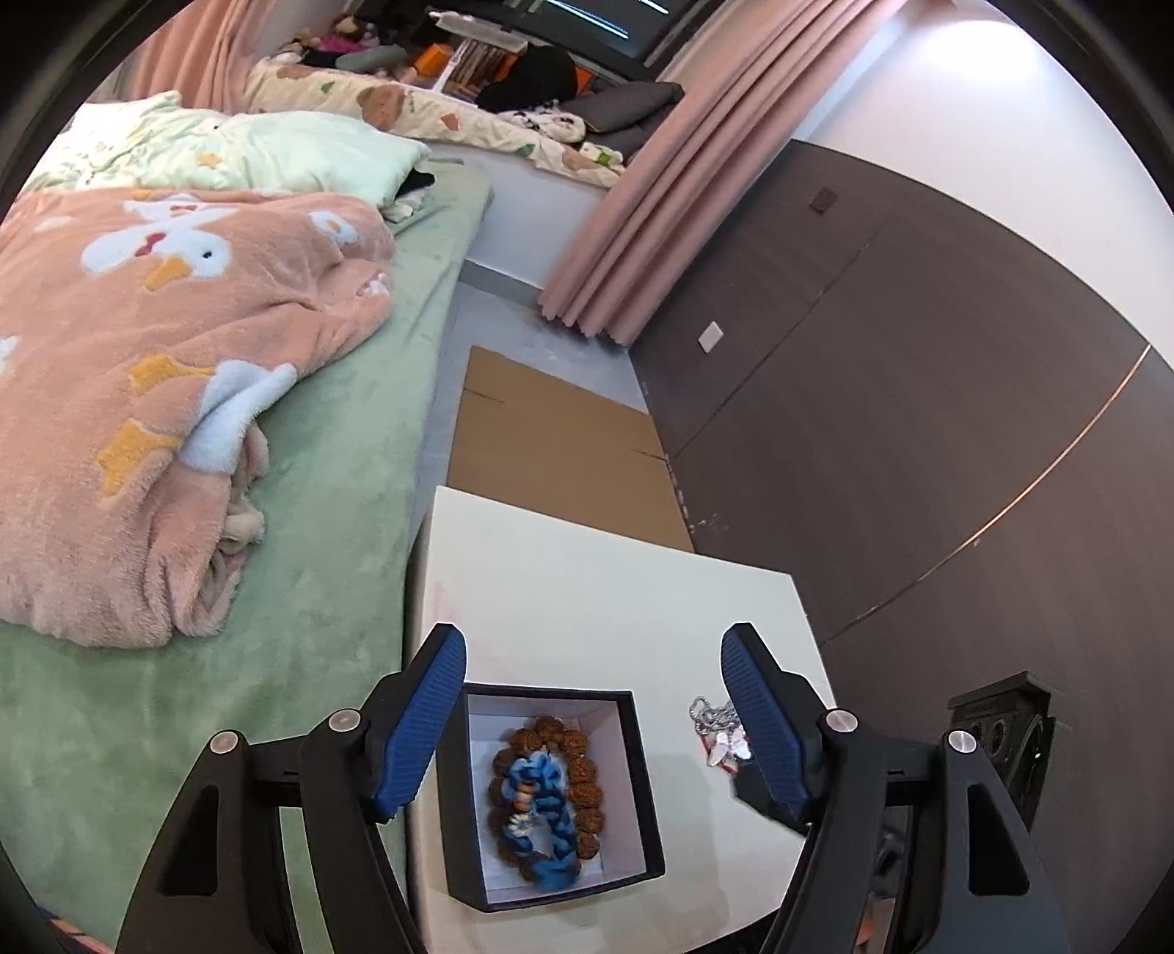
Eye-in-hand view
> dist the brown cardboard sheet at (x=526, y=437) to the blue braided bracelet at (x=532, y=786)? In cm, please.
About 101.6 centimetres.
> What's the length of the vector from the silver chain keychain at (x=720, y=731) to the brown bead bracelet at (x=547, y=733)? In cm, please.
Somewhere around 17.1 centimetres.
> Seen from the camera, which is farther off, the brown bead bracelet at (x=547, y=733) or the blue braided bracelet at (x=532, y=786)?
The brown bead bracelet, I'd say.
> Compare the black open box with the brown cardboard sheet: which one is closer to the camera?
Closer: the black open box
